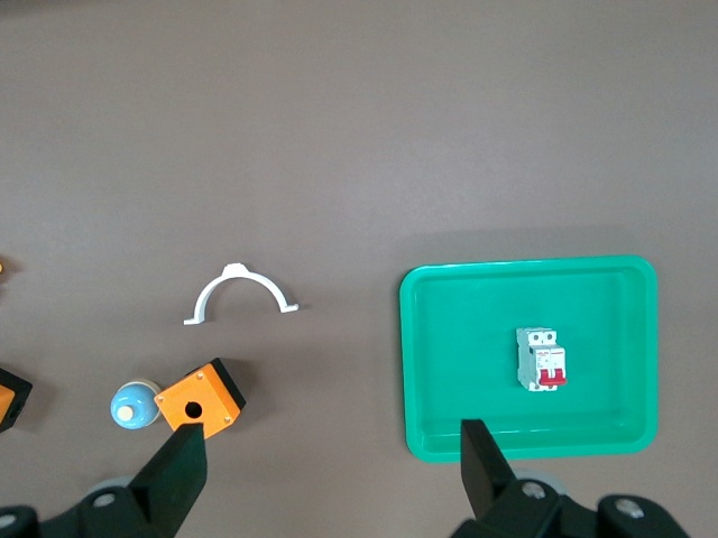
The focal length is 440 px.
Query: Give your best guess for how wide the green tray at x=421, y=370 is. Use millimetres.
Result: Roughly 332 millimetres
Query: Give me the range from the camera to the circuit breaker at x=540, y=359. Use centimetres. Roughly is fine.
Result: Roughly 52 centimetres
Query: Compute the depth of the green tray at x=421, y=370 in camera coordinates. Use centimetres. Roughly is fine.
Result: Roughly 59 centimetres
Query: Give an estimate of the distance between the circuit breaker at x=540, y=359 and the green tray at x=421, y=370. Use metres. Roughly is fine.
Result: Roughly 0.15 metres
